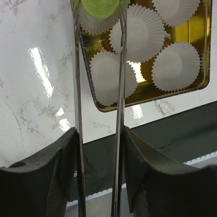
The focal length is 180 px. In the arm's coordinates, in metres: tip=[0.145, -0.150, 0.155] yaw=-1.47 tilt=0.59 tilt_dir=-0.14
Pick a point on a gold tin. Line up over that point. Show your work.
Gold tin: at (206, 54)
Going straight down, the gripper lands at: (85, 93)
Gap right in the image ≈ 0.169 m
Gap up in the image ≈ 0.060 m
Image right, in the arm's axes = (cos(yaw), sin(yaw)) = (cos(-1.47), sin(-1.47)) = (0.101, -0.995)
Image up, in the arm's axes = (-sin(yaw), cos(yaw)) = (0.995, 0.101)
Move = gap right · image right + gap up · image up = 0.169 · (0.101, -0.995) + 0.060 · (0.995, 0.101) = (0.077, -0.162) m
Target = tip + move = (0.145, -0.150) + (0.077, -0.162) = (0.222, -0.312) m
Distance to move = √(0.077² + (-0.162)²) = 0.179 m
Lined up before moving (within 0.02 m)? 0.179 ≥ 0.02, so no
